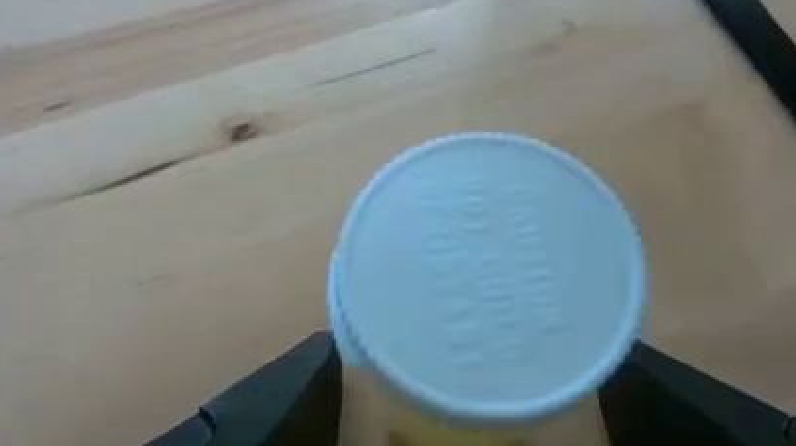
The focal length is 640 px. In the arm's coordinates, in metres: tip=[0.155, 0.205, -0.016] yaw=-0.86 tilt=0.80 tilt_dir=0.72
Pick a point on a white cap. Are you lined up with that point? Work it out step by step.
White cap: pixel (488, 281)
Where the gripper would land if lowered straight down: (483, 366)
Gap right in the picture ≈ -0.002 m
Gap up in the picture ≈ -0.001 m
Picture right, in the arm's axes = (cos(yaw), sin(yaw)) = (cos(-0.86), sin(-0.86)) = (0.652, -0.758)
Picture up, in the arm's axes = (-sin(yaw), cos(yaw)) = (0.758, 0.652)
Move = gap right × picture right + gap up × picture up = -0.002 × (0.652, -0.758) + (-0.001) × (0.758, 0.652) = (-0.002, 0.001) m
Goal = tip + move = (0.155, 0.205) + (-0.002, 0.001) = (0.153, 0.206) m
Distance to move = √((-0.002)² + 0.001²) = 0.002 m
Lined up (within 0.02 m)? 0.002 < 0.02, so yes
